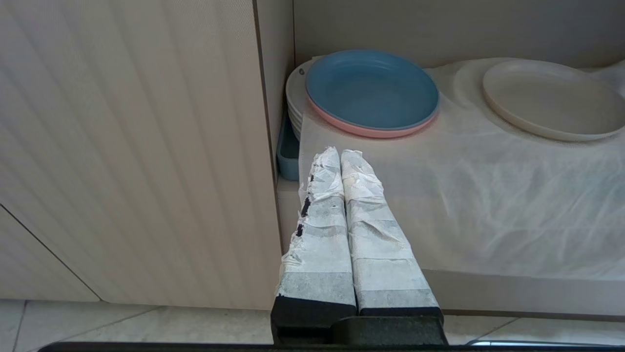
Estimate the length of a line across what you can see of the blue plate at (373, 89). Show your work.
True size ~ 18.8 cm
Opposite edges: (306, 76), (438, 103)
Size in the image = sqrt((438 - 306)**2 + (103 - 76)**2) = 135 px
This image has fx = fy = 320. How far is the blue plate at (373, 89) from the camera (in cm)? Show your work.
Distance from the camera = focal length * true size / size in the image = 320 * 18.8 / 135 = 44.6 cm
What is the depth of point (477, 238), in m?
0.456
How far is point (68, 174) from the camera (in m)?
0.387
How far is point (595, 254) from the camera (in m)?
0.462
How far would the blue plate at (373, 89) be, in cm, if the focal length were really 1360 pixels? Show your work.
Distance from the camera = focal length * true size / size in the image = 1360 * 18.8 / 135 = 189.4 cm
